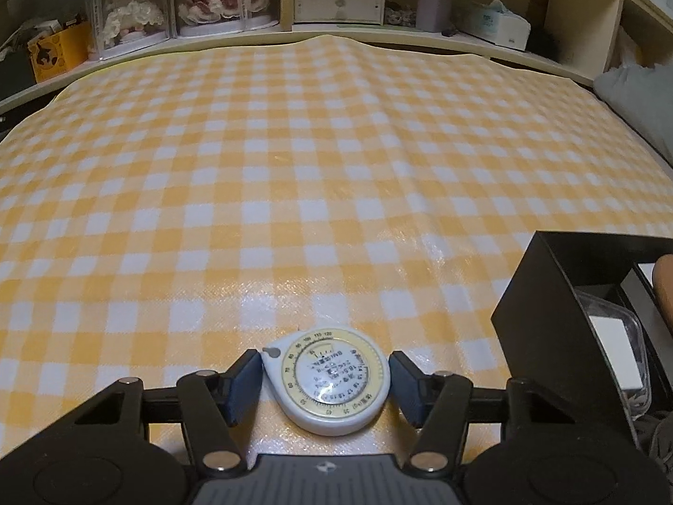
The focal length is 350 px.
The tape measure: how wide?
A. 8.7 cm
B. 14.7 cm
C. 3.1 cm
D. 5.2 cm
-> D
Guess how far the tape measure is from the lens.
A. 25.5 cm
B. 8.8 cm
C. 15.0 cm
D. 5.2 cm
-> C
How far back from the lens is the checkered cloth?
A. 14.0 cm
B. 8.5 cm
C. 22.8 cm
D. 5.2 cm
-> C
